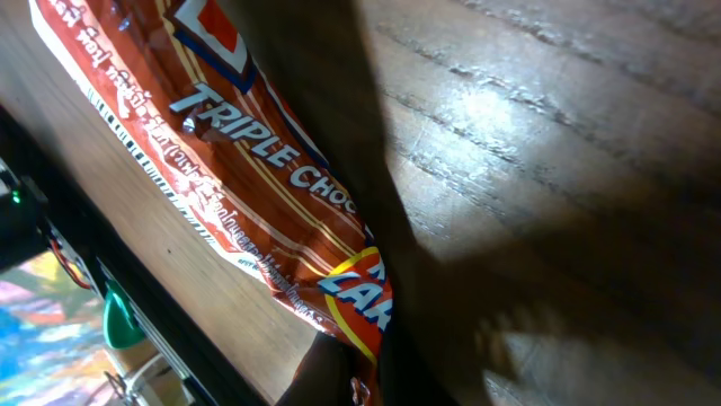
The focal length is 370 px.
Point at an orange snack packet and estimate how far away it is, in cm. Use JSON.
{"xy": [156, 60], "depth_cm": 6.3}
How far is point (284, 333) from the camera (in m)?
0.15
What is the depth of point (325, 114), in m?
0.08
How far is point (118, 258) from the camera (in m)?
0.29
